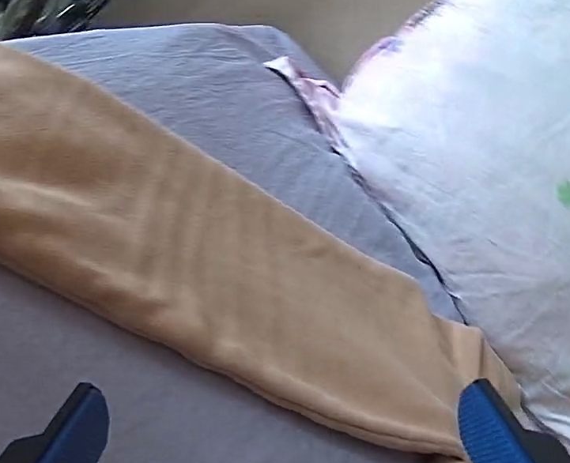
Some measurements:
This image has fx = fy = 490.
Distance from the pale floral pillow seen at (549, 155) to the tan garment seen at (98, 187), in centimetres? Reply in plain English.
Straight line: 34.3 cm.
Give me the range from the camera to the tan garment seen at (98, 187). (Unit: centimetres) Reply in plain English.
18.9 cm, roughly.
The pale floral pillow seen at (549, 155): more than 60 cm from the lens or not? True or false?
False
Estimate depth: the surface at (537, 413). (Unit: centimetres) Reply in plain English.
About 44.5 cm.
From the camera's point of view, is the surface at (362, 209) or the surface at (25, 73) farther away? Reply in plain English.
I think the surface at (362, 209).
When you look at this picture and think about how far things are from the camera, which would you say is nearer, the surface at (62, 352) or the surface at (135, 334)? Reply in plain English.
The surface at (62, 352) is in front.
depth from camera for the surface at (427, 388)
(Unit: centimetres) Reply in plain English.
Depth: 27.5 cm.
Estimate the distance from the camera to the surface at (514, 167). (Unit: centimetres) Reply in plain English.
Estimated at 36.4 cm.
